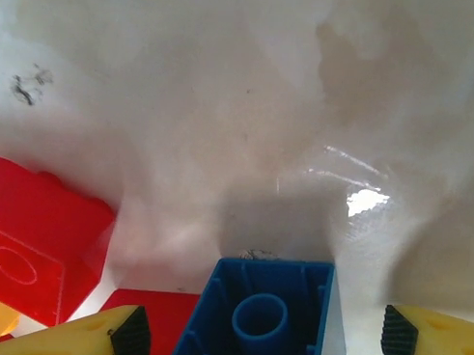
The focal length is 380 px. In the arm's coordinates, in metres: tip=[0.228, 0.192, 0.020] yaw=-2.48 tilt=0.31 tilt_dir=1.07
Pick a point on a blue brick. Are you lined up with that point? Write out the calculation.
Blue brick: at (263, 336)
Where the gripper would land: (267, 324)
Offset right in the picture ≈ 0.001 m
Offset up in the picture ≈ 0.004 m
Picture right, in the arm's axes = (cos(yaw), sin(yaw)) = (cos(-2.48), sin(-2.48)) = (-0.789, -0.614)
Picture up, in the arm's axes = (-sin(yaw), cos(yaw)) = (0.614, -0.789)
Move = offset right × picture right + offset up × picture up = 0.001 × (-0.789, -0.614) + 0.004 × (0.614, -0.789) = (0.002, -0.004) m
Target = tip + move = (0.228, 0.192) + (0.002, -0.004) = (0.230, 0.188) m
Length of the move = √(0.002² + (-0.004)²) = 0.004 m
Lined up (within 0.02 m)? 0.004 < 0.02, so yes
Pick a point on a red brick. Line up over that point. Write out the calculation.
Red brick: at (23, 234)
Where the gripper would land: (267, 324)
Offset right in the picture ≈ -0.056 m
Offset up in the picture ≈ 0.023 m
Picture right, in the arm's axes = (cos(yaw), sin(yaw)) = (cos(-2.48), sin(-2.48)) = (-0.789, -0.614)
Picture up, in the arm's axes = (-sin(yaw), cos(yaw)) = (0.614, -0.789)
Move = offset right × picture right + offset up × picture up = -0.056 × (-0.789, -0.614) + 0.023 × (0.614, -0.789) = (0.058, 0.016) m
Target = tip + move = (0.228, 0.192) + (0.058, 0.016) = (0.286, 0.208) m
Length of the move = √(0.058² + 0.016²) = 0.060 m
Lined up already (within 0.02 m)? 0.060 ≥ 0.02, so no
